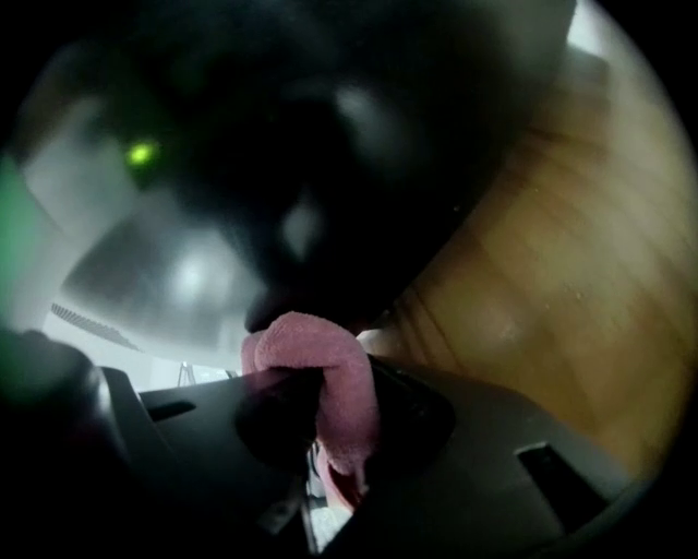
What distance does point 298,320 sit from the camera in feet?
0.287

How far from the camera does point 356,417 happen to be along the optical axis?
7.2cm

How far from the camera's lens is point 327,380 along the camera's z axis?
0.083 m

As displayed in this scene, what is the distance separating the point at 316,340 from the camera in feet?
0.274

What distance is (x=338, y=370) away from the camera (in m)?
0.082

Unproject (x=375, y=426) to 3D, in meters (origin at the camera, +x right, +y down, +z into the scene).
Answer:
(0.016, 0.086, 0.074)

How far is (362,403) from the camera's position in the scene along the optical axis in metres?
0.077

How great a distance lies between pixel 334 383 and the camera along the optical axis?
3.15 inches

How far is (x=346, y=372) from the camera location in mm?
81

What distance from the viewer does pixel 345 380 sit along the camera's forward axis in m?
0.080
